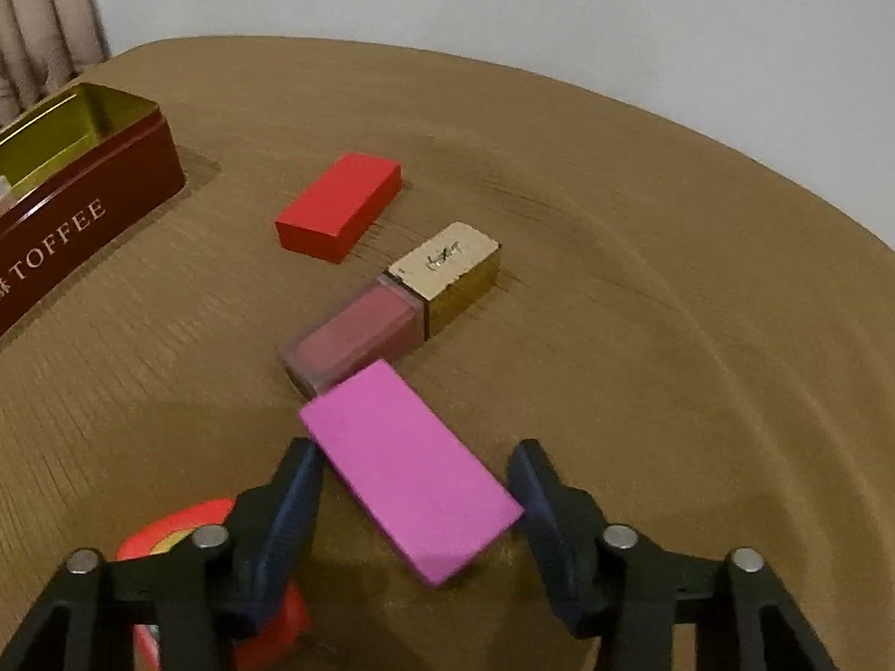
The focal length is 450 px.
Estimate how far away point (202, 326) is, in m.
0.187
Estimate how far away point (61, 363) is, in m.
0.176
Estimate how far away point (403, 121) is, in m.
0.292
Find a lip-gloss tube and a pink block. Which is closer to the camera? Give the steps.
Lip-gloss tube: at (440, 278), depth ≈ 16.8 cm
Pink block: at (427, 491), depth ≈ 9.8 cm
Comparison: 9.8 < 16.8
Closer: pink block
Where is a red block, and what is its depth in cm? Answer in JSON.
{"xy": [341, 204], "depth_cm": 20.7}
